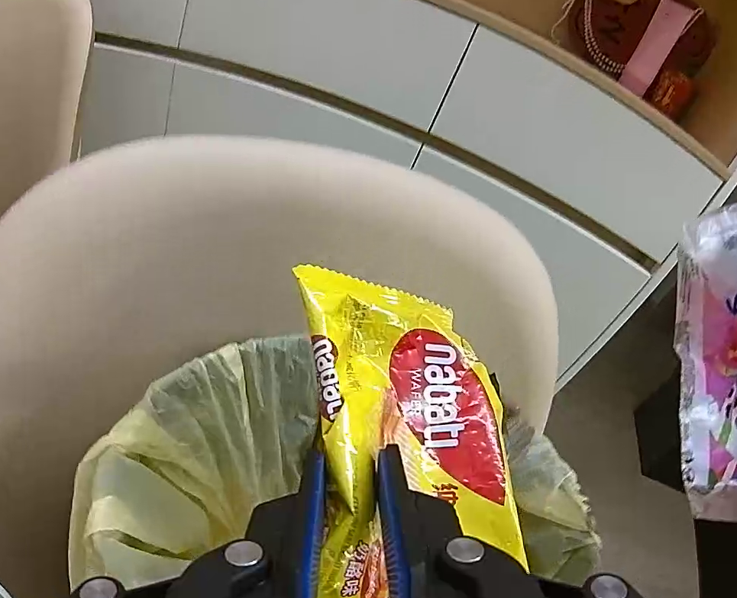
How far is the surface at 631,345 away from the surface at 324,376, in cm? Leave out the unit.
225.0
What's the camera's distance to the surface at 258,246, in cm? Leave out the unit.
21.9
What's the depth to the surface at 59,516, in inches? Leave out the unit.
7.7
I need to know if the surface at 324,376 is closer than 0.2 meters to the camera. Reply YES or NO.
YES
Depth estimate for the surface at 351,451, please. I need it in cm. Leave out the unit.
11.5
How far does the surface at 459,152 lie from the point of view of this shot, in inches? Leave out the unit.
25.6
